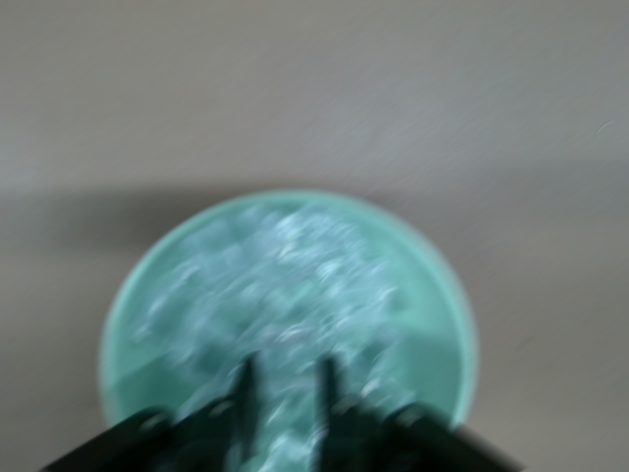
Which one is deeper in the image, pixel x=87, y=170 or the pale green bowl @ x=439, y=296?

pixel x=87, y=170

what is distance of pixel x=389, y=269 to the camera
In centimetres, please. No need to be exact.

16

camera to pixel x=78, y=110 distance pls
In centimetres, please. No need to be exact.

17

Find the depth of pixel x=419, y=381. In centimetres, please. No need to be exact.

16

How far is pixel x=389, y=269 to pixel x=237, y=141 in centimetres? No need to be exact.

9

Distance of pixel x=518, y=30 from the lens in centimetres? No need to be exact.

17

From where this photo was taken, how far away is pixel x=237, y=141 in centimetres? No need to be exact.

18

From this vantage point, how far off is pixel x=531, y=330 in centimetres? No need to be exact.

20

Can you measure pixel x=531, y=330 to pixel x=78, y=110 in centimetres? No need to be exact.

25

